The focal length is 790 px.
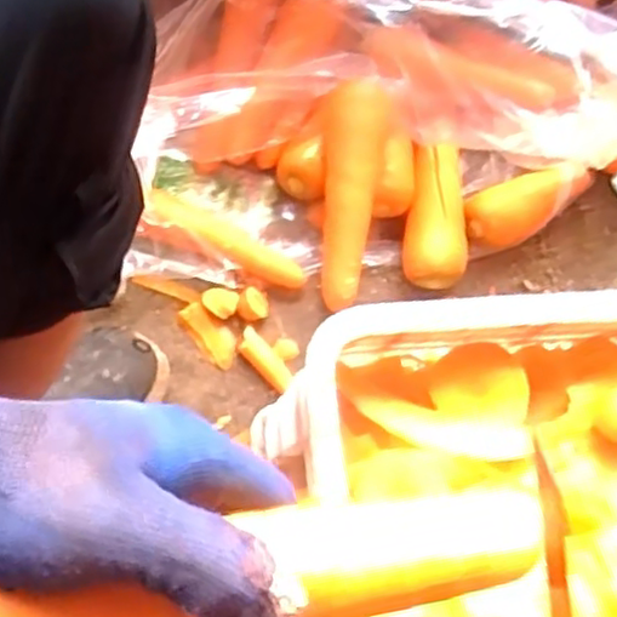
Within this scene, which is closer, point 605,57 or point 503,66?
point 605,57

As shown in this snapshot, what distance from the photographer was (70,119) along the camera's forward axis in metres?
0.32

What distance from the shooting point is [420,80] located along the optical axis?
0.71 metres

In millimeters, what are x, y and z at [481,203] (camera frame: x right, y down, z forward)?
(149, -95, 720)

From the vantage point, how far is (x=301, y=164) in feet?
2.29

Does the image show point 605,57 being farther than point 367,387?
Yes

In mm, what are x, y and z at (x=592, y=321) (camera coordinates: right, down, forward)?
(149, 4, 458)

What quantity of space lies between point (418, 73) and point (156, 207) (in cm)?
26.2

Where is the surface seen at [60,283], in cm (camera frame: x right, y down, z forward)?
(-12.2, -1.3, 37.6)

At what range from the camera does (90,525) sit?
22.5 centimetres

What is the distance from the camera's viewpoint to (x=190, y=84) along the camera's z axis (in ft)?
2.20

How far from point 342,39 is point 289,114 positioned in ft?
0.31

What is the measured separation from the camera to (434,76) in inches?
27.84

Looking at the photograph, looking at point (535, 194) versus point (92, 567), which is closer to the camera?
point (92, 567)

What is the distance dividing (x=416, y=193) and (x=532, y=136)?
4.21 inches

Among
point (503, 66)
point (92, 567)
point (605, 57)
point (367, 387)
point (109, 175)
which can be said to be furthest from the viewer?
point (503, 66)

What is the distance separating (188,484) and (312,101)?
478mm

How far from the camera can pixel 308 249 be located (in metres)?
0.74

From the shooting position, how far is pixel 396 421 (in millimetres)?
446

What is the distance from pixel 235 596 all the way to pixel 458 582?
80 millimetres

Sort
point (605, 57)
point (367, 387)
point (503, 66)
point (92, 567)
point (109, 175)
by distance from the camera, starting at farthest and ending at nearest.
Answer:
point (503, 66) → point (605, 57) → point (367, 387) → point (109, 175) → point (92, 567)

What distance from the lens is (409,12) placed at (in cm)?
63.2

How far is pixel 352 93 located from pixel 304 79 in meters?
0.04
